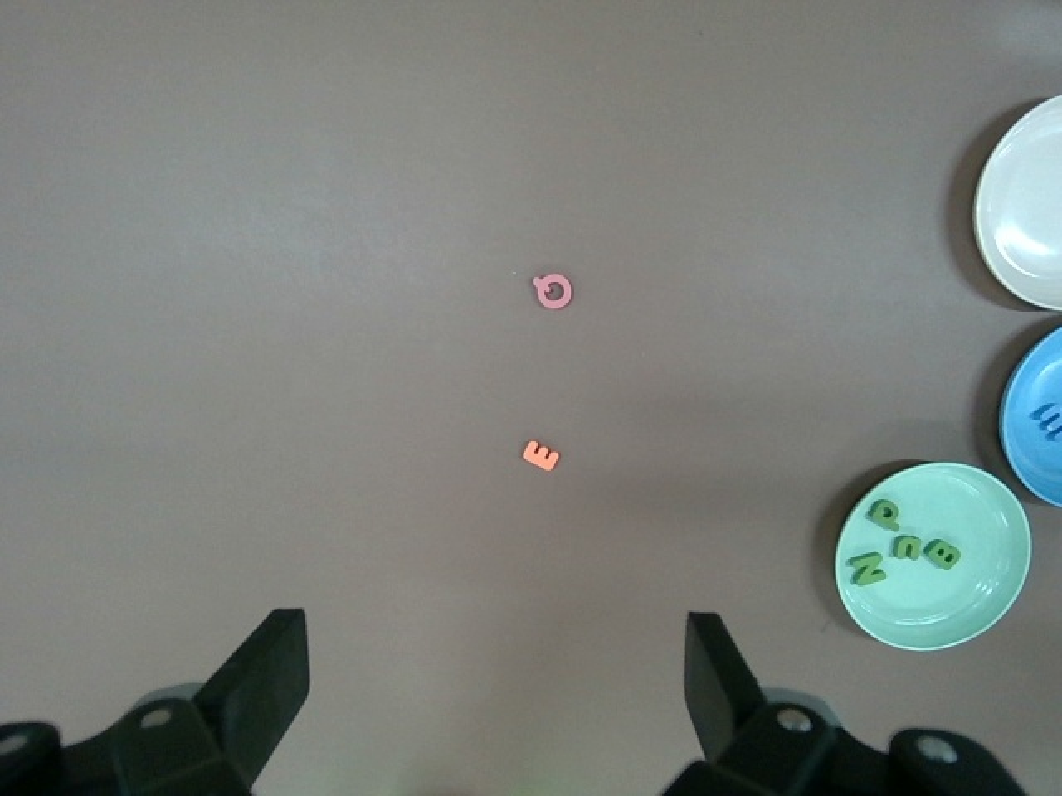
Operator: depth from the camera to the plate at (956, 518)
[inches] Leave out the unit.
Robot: 25.8
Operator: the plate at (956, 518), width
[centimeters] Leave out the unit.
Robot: 19.1
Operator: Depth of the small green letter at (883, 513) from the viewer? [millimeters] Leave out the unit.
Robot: 650
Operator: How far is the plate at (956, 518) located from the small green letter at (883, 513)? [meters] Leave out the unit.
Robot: 0.080
